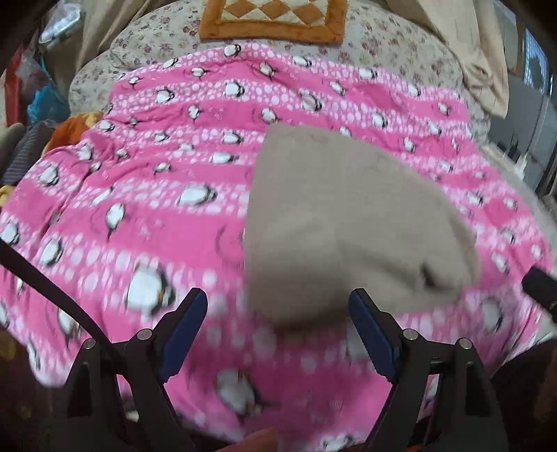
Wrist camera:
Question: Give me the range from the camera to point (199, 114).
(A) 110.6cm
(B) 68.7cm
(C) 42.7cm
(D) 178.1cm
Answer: C

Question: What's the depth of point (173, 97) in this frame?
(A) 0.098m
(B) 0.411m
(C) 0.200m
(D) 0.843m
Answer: B

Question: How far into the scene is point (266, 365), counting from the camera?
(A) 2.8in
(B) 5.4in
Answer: B

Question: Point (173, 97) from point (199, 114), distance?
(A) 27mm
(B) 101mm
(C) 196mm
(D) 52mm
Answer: B

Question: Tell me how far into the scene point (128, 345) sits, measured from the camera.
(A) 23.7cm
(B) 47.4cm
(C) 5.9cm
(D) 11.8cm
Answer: C

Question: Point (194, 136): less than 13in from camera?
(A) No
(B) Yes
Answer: A

